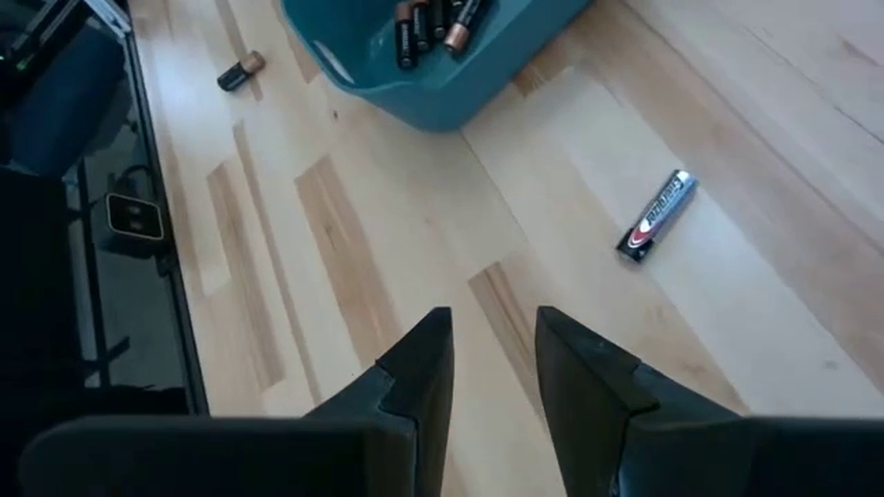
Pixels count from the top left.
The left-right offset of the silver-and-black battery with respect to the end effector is 89 mm right.
